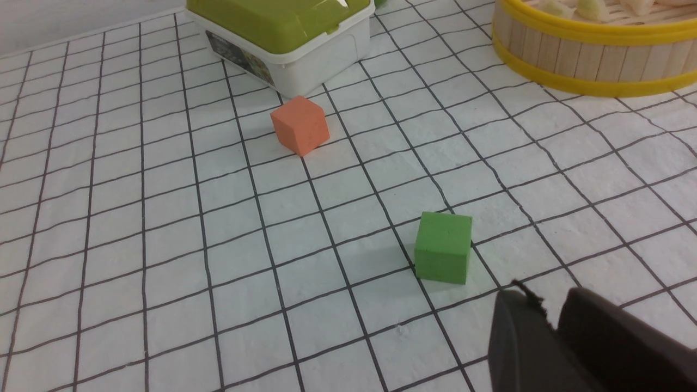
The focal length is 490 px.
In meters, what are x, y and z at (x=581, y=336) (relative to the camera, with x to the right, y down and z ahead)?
(0.047, 0.028, 0.102)

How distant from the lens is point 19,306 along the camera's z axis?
1.237 ft

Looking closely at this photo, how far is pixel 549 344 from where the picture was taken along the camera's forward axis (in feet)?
0.304

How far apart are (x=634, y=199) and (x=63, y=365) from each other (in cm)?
43.4

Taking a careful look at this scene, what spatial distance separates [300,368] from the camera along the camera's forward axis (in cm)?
31.6

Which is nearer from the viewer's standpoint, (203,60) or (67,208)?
(67,208)

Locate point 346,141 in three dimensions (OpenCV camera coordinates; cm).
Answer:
(-0.6, -5.7, 46.1)

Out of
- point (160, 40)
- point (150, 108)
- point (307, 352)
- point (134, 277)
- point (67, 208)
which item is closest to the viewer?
point (307, 352)

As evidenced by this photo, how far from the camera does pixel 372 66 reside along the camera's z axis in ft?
1.778

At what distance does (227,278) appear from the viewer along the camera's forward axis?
37.0cm

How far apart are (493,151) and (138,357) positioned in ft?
1.053

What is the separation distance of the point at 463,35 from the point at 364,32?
11.8 centimetres

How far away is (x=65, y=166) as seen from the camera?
487 mm

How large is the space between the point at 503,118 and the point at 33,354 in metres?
0.423

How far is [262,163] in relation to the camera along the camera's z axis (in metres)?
0.454

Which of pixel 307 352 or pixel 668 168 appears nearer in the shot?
pixel 307 352

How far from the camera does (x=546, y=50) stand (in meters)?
0.457

